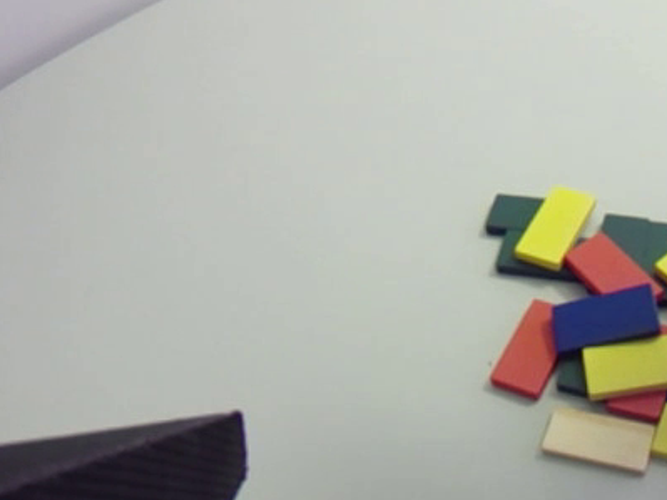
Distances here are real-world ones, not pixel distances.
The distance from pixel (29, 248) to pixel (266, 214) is 17 centimeters.
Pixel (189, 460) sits 10 centimeters from the camera.
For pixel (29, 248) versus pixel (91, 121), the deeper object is pixel (91, 121).
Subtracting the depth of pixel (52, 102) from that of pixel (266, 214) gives -17 centimeters.
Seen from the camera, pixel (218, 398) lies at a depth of 34 centimeters.
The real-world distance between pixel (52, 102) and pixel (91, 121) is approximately 7 centimeters.
